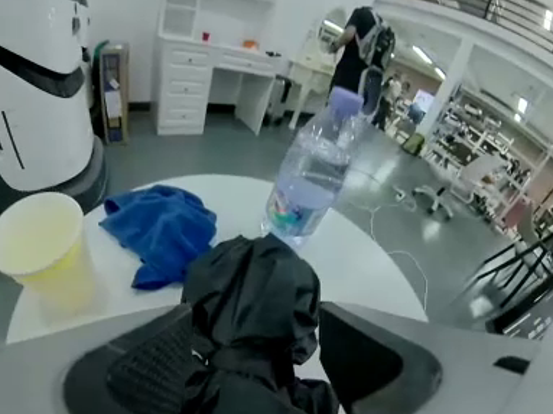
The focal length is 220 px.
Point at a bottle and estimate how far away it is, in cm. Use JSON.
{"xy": [309, 181], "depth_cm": 21.1}
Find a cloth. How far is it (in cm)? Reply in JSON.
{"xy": [165, 224], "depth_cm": 21.6}
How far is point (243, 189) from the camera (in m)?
0.358
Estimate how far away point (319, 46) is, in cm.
231.0
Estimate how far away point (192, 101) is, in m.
1.631
